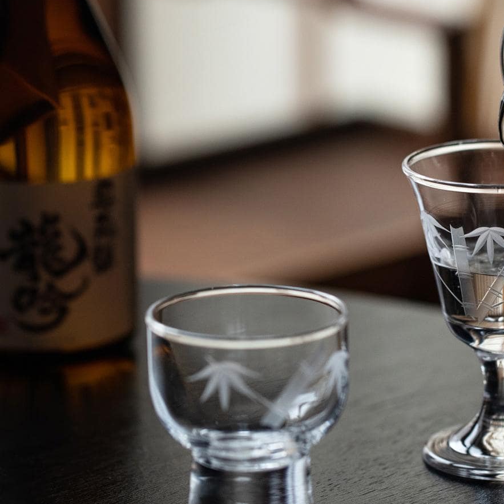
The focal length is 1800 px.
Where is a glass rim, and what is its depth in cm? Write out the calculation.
Location: (255, 338)
Opposite edges: (144, 320), (347, 314)
Apparent size = sqrt((347 - 144)**2 + (320 - 314)**2) = 203 px
Real size ~ 5.1 cm
Depth = focal length * real size / apparent size = 1800 * 5.1 / 203 = 45.2 cm
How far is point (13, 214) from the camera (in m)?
0.598
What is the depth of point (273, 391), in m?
0.448
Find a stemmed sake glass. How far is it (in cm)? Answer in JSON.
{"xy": [503, 291], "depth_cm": 50.1}
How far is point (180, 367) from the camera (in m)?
0.452
